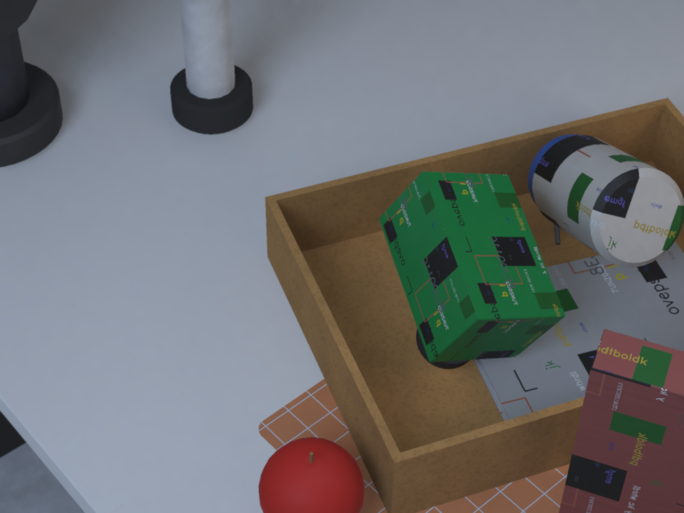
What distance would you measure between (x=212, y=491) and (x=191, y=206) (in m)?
0.323

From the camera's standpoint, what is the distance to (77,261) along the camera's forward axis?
1.255 meters

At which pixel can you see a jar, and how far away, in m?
(607, 199), 1.135 m

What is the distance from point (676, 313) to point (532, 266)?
0.539 feet

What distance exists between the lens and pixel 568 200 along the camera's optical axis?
1182 millimetres

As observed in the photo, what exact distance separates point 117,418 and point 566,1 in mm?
727

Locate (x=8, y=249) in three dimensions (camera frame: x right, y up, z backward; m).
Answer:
(-0.304, 0.007, -1.266)

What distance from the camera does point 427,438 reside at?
1.117 meters

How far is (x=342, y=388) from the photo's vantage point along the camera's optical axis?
1110mm

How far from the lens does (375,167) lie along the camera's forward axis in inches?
53.07

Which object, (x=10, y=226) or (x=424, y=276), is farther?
(x=10, y=226)

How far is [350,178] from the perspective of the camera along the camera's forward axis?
1.224 metres

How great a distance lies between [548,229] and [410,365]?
0.213 m

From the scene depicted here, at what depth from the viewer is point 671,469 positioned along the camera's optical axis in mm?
986

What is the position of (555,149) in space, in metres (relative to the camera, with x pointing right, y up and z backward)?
(0.191, 0.096, -1.240)

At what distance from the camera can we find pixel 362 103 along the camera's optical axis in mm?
1415

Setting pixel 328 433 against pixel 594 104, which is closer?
pixel 328 433

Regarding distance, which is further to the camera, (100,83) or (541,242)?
(100,83)
